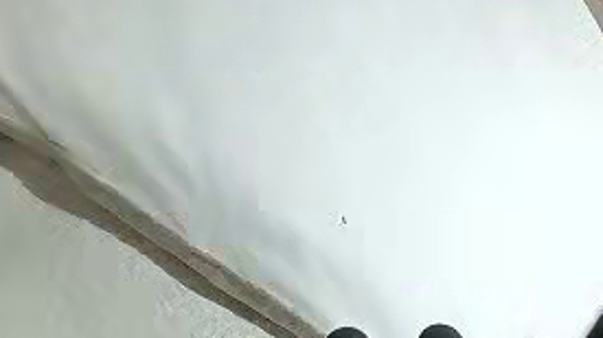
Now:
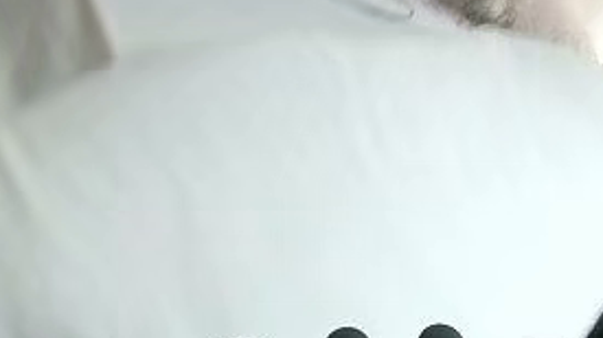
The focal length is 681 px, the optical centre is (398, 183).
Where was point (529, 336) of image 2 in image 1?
[450, 148]
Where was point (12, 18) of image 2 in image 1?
out of view
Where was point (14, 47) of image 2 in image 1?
out of view
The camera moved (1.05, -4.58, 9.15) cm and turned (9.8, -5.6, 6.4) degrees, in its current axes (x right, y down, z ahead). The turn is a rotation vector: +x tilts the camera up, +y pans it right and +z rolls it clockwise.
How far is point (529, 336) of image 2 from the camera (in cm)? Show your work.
Same point in image 1: (450, 148)
Lens distortion: small
Without the rotation = (450, 148) rotated by (-9.8, 5.6, -6.4) degrees = (520, 256)
Disparity in y = 256 − 336 = -80 px
Pixels from centre = 256 − 183 = 73 px
Depth = (focal length × move down − pixels from centre × move ahead) ÷ disparity = (681 × (-4.58) − 73 × 9.15) ÷ (-80) = (-3118.98 − 667.95) ÷ (-80) = -3786.93 ÷ (-80) = 47.3 cm
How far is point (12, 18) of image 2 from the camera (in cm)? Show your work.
Same point in image 1: out of view, so can't triangulate
Depth by eye ≈ 67.9 cm
